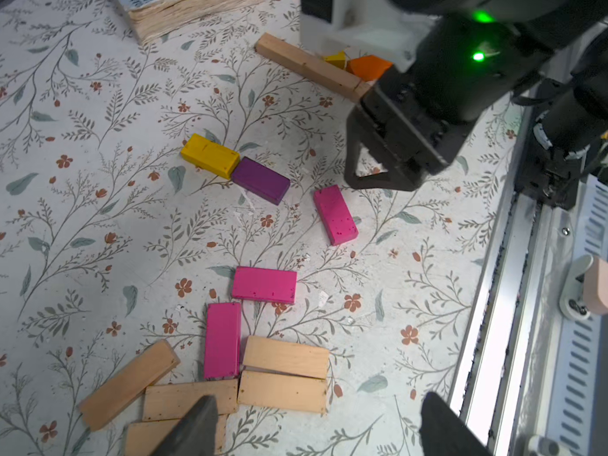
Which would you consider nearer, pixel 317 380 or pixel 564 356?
pixel 317 380

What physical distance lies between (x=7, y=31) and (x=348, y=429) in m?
0.613

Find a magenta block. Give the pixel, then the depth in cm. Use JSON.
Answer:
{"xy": [221, 341], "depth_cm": 26.0}

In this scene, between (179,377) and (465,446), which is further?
(179,377)

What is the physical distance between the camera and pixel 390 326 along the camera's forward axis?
0.285 metres

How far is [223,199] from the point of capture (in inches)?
13.14

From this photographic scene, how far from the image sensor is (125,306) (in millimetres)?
284

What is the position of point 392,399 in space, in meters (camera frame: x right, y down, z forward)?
(0.081, 0.146, 0.260)

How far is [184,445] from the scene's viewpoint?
7.2 cm

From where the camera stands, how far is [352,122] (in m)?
0.198

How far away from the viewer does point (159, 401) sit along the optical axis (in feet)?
0.790

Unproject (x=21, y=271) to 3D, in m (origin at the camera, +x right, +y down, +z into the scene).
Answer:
(-0.270, 0.040, 0.293)

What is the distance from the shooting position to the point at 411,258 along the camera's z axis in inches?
12.35

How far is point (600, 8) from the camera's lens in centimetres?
11.2

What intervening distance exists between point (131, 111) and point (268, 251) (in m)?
0.242

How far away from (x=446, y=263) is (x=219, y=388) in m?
0.252

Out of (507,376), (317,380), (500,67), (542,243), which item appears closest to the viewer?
(500,67)

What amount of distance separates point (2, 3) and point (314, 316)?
23.74 inches
